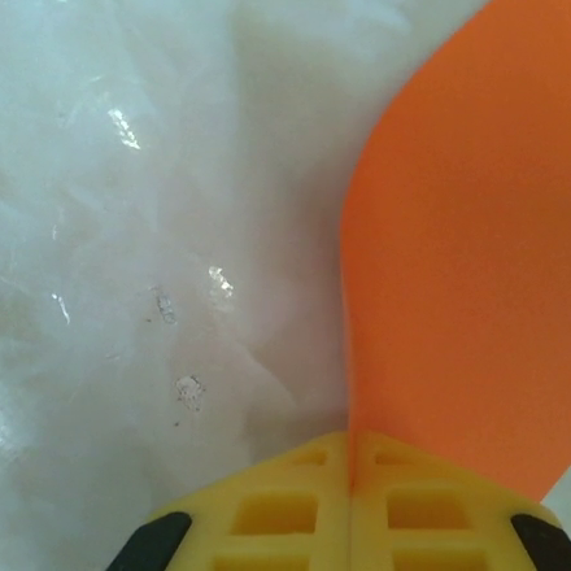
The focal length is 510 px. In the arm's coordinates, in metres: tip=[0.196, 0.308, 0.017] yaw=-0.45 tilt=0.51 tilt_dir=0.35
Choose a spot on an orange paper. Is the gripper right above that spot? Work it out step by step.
Orange paper: pixel (556, 200)
Spot straight below the gripper: (333, 433)
Offset right in the image ≈ 0.052 m
Offset up in the image ≈ 0.047 m
Image right, in the arm's axes = (cos(yaw), sin(yaw)) = (cos(-0.45), sin(-0.45)) = (0.900, -0.435)
Image up, in the arm's axes = (-sin(yaw), cos(yaw)) = (0.435, 0.900)
Move = offset right * image right + offset up * image up = 0.052 * (0.900, -0.435) + 0.047 * (0.435, 0.900) = (0.067, 0.020) m
New position = tip + move = (0.196, 0.308) + (0.067, 0.020) = (0.263, 0.328) m
Length of the move = sqrt(0.067^2 + 0.020^2) = 0.070 m
Lined up (within 0.02 m)? 0.070 >= 0.02, so no
